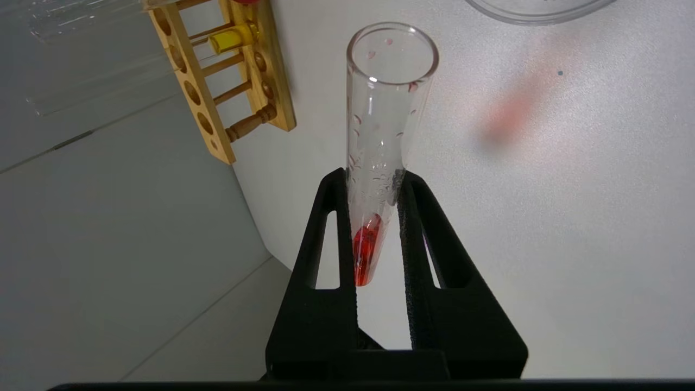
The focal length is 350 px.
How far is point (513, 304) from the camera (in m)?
0.295
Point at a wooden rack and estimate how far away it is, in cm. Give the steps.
Position in the image: (257, 57)
Opposite edges: (182, 90), (280, 49)
Span in pixels = √((280 − 182)² + (90 − 49)²) = 106 px
Actual span ≈ 9.4 cm
Distance = focal length × actual span / span in pixels = 350 × 9.4 / 106 = 31.0 cm
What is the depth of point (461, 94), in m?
0.220
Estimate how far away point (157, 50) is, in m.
0.460
